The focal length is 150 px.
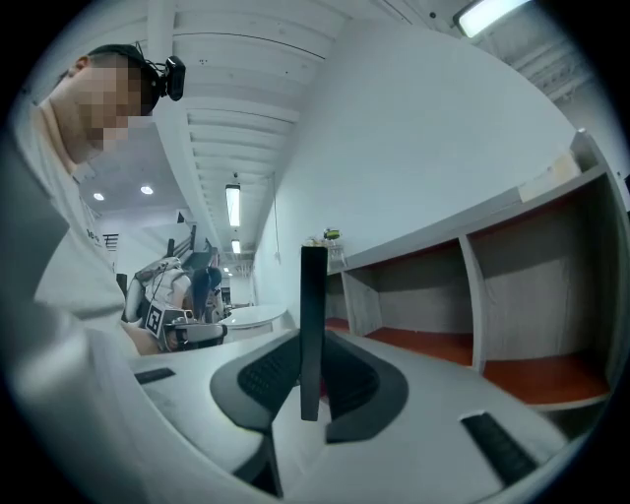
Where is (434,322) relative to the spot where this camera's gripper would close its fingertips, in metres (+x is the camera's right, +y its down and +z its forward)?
(0.301, 0.123, 0.186)

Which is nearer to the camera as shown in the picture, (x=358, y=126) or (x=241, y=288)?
(x=358, y=126)

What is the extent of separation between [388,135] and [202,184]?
8.089ft

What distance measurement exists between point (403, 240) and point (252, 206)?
9.121ft

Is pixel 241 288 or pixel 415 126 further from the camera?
pixel 241 288

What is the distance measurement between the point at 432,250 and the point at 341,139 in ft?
2.14

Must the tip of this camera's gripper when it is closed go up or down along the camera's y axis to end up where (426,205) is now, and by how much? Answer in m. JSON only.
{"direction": "up", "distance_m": 0.171}

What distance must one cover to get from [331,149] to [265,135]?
3.995 ft

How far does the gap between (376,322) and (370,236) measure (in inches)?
11.24

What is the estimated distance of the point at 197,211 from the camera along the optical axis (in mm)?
1989

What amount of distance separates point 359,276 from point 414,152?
40.0 centimetres

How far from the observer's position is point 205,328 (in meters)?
0.21

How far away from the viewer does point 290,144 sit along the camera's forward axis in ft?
4.21

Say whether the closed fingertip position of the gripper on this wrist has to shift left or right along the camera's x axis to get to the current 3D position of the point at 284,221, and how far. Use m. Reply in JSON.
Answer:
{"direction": "left", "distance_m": 0.298}

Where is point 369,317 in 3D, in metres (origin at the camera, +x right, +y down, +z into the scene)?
(0.163, 0.203, 0.421)

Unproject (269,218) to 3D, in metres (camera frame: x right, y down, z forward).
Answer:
(-0.697, -0.496, 2.115)

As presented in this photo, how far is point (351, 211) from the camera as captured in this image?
0.58 metres

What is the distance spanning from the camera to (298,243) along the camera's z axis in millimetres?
1114

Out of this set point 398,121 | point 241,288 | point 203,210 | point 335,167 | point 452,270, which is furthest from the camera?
point 241,288

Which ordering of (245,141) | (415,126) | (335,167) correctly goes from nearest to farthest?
1. (415,126)
2. (335,167)
3. (245,141)

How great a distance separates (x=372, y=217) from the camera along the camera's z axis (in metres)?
0.49

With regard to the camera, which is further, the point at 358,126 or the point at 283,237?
the point at 283,237

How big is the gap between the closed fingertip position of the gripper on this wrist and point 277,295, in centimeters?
184.8

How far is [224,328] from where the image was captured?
223 mm

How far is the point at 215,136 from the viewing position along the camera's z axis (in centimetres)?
120.9

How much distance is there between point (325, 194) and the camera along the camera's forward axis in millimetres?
761

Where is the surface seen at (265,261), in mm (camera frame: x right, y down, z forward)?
(-888, 171, 2505)
